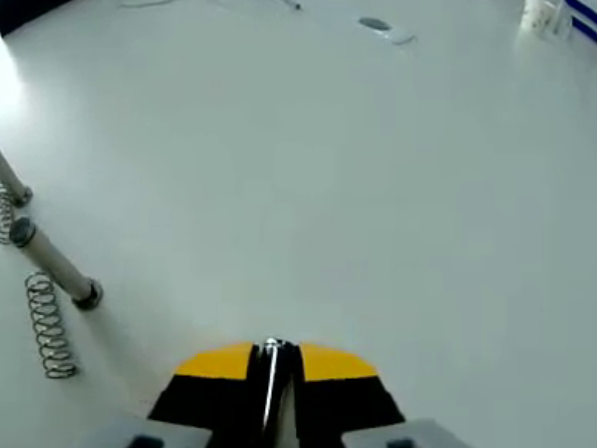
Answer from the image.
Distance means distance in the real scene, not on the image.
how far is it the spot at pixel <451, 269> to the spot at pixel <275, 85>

0.178 m

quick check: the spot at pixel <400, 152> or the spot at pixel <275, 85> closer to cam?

The spot at pixel <400, 152>

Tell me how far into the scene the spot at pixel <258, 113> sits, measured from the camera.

0.210 m

